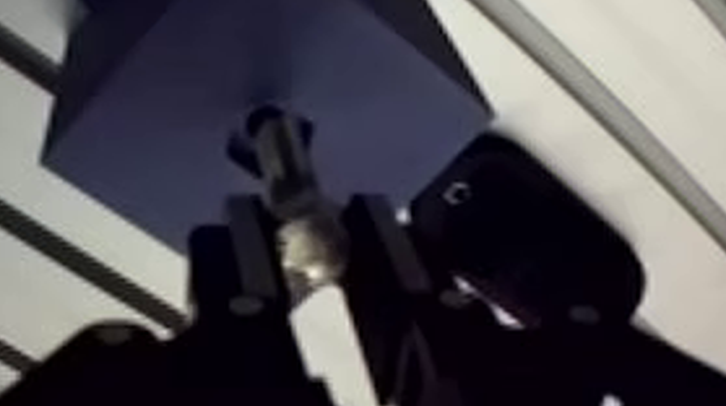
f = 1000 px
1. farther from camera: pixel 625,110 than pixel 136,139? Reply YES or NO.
YES.
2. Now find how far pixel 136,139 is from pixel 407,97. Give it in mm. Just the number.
61
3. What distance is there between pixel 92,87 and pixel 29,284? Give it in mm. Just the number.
129
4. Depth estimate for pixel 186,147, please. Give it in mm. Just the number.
220
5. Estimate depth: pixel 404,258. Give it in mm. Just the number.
157
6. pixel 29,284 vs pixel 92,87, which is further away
pixel 29,284
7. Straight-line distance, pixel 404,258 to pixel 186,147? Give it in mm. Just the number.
81
